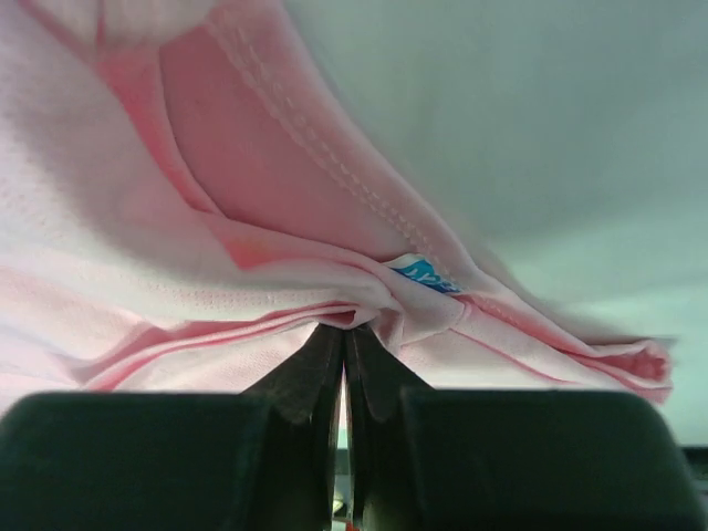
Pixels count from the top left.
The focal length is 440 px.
**Question:** Which is closer: the spot at pixel x=620, y=89, the spot at pixel x=326, y=184?
**Answer:** spot at pixel x=620, y=89

**Question:** So how far away from us is the spot at pixel x=295, y=188 in this picture (centimeters)? Just the number.
**Answer:** 9.8

**Question:** Which of the spot at pixel x=590, y=292 and the spot at pixel x=493, y=40 is the camera farther from?
**Answer:** spot at pixel x=590, y=292

**Question:** Estimate how far the spot at pixel x=412, y=266 lies from the spot at pixel x=493, y=40 in the physical scene. (in centimeters) Just the number.
**Answer:** 5.9

**Question:** Tell me which of the spot at pixel x=412, y=266 and the spot at pixel x=133, y=147 sits nearer to the lens.
**Answer:** spot at pixel x=133, y=147

